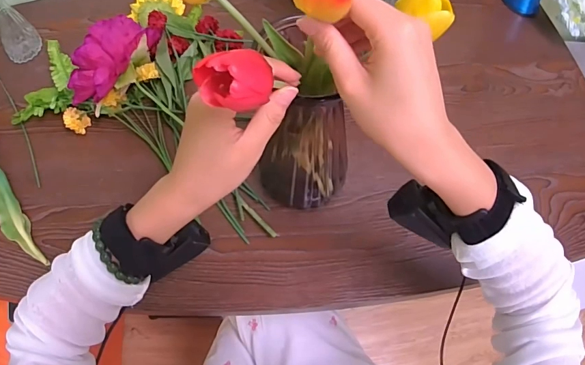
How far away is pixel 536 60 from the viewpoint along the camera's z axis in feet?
1.987

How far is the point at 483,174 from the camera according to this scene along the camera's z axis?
263 millimetres

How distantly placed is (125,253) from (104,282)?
0.030 metres

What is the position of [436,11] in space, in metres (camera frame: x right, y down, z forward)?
(0.102, -0.112, 0.257)

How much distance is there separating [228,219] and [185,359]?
0.828 m

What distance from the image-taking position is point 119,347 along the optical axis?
1060 millimetres

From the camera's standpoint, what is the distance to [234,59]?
8.40 inches

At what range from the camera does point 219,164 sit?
288 millimetres

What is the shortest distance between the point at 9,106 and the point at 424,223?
616mm

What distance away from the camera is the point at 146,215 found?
29.6 centimetres

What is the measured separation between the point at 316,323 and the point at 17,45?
25.98 inches

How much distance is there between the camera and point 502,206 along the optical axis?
10.28 inches

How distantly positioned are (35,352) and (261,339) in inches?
14.13

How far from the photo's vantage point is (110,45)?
471 mm

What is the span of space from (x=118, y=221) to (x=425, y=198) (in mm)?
235

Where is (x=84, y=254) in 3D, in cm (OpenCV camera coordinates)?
(-16.0, 6.1, 29.7)

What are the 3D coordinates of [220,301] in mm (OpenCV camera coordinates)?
(-75, 132, 445)

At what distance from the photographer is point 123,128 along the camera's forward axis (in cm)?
54.0
